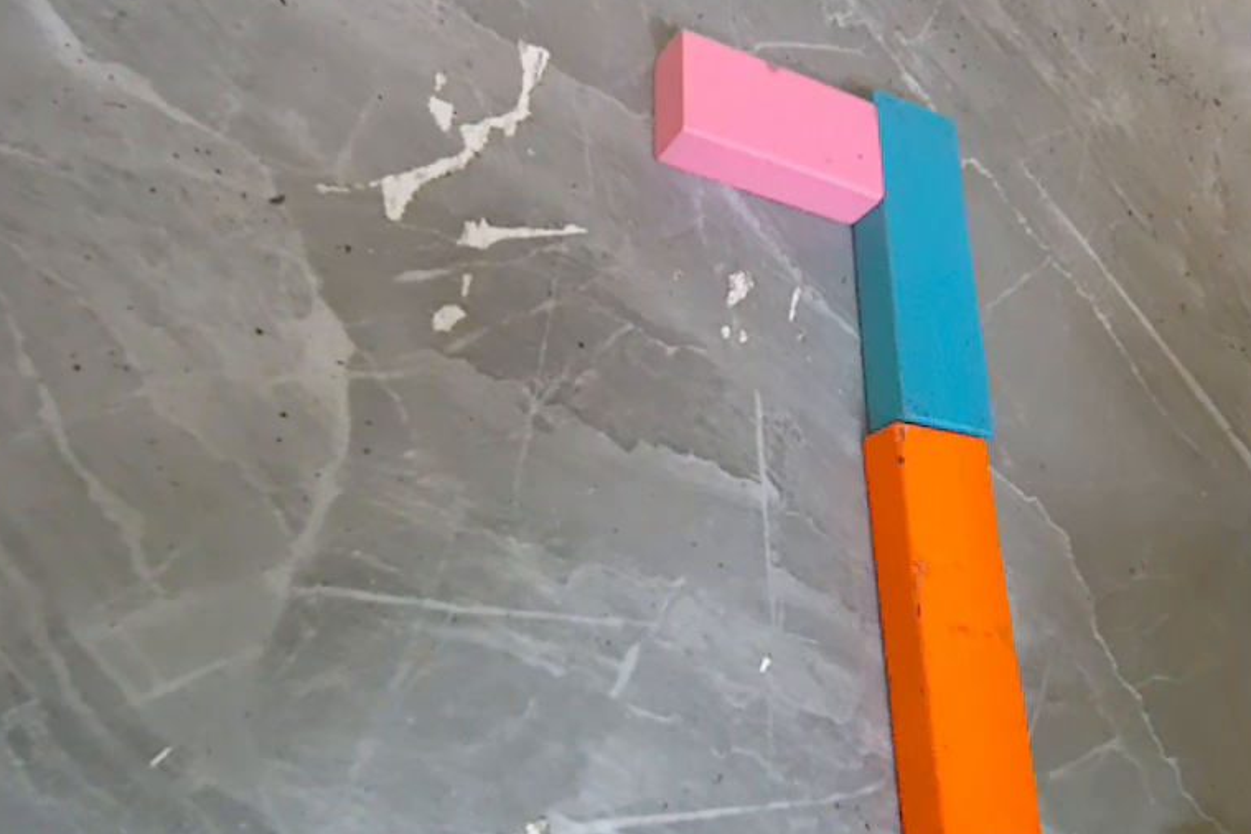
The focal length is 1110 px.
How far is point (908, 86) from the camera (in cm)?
33.1
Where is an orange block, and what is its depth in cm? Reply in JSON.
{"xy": [963, 749], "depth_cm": 24.1}
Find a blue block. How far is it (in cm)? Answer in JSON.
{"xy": [918, 281], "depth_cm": 28.2}
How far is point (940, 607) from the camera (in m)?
0.250
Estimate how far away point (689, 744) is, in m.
0.222
